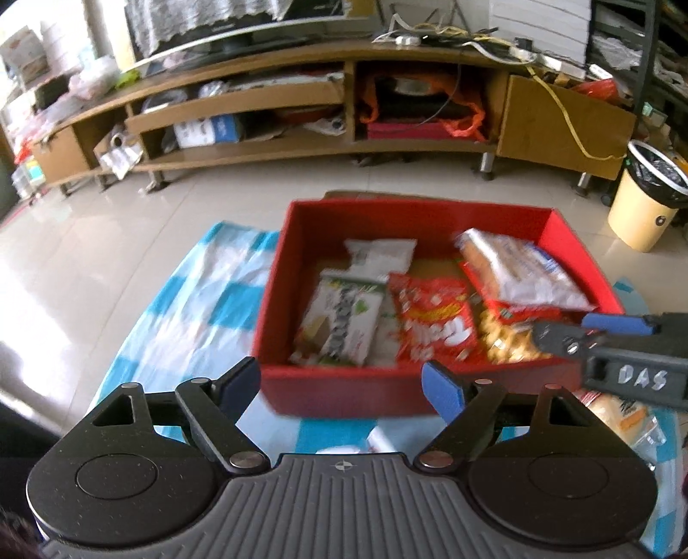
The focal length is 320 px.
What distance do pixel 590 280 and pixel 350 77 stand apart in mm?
699

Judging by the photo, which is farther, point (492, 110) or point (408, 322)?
point (492, 110)

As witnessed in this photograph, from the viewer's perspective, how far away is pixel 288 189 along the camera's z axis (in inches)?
35.21

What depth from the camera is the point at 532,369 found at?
6.69 inches

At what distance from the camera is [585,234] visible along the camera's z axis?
0.719 m

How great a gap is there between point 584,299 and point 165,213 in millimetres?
1055

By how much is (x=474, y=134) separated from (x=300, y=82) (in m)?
0.480

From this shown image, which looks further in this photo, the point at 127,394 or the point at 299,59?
the point at 299,59

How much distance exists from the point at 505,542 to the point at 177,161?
1.096 m

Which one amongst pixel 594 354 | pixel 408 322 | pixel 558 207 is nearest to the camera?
pixel 594 354

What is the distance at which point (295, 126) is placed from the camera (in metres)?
0.910

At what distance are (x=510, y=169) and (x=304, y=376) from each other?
1.055 metres

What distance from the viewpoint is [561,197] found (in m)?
0.826

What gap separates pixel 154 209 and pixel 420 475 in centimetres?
112.1

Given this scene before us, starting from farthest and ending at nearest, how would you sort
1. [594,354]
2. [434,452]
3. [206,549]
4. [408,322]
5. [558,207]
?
1. [558,207]
2. [408,322]
3. [594,354]
4. [434,452]
5. [206,549]

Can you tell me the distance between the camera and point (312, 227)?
316 millimetres

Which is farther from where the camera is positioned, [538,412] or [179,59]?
[179,59]

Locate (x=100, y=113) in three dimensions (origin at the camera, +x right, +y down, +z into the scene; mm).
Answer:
(-998, -728, 884)

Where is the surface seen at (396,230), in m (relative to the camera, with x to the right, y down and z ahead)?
(0.053, -0.061, 0.317)

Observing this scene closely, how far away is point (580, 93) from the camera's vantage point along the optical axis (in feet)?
1.735

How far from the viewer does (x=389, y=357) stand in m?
0.236

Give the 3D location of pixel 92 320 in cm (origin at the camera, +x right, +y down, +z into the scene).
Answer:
(-65.1, 7.9, 64.4)

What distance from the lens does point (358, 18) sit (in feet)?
2.192
